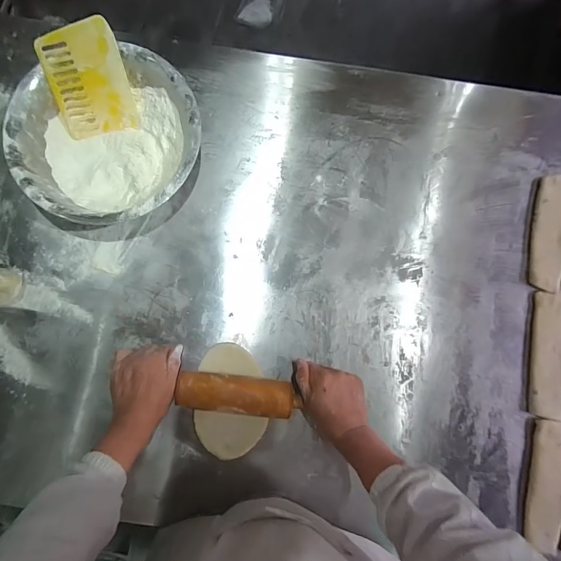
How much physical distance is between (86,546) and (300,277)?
43.9cm

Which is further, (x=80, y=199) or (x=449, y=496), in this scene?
(x=80, y=199)

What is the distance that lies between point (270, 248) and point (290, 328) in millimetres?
136

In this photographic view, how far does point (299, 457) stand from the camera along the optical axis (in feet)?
1.856

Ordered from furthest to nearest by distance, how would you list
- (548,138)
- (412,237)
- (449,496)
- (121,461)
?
(548,138) > (412,237) > (121,461) > (449,496)

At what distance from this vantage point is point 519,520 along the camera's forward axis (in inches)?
23.91

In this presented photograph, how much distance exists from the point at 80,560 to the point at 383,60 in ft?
6.410

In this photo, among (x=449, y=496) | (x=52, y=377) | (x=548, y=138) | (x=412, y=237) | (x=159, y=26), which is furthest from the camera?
(x=159, y=26)

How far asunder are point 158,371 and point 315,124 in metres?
0.492

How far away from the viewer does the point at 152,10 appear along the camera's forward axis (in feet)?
4.743

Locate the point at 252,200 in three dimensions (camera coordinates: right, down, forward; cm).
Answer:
(-5.2, -13.8, 60.2)

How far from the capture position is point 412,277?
62.9cm

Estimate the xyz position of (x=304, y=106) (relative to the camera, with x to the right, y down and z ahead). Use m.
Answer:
(0.038, -0.313, 0.637)

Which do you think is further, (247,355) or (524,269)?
(524,269)

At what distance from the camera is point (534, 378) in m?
0.638

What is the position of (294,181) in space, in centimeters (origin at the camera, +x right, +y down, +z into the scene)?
(2.1, -17.2, 61.5)

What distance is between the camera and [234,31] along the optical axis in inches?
59.38

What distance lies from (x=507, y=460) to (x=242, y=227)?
1.851 ft

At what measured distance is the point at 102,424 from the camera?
0.510 metres

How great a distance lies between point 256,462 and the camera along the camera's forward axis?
553 mm

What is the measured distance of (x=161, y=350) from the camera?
514 millimetres

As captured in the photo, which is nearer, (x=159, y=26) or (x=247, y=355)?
(x=247, y=355)

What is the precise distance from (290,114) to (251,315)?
361mm
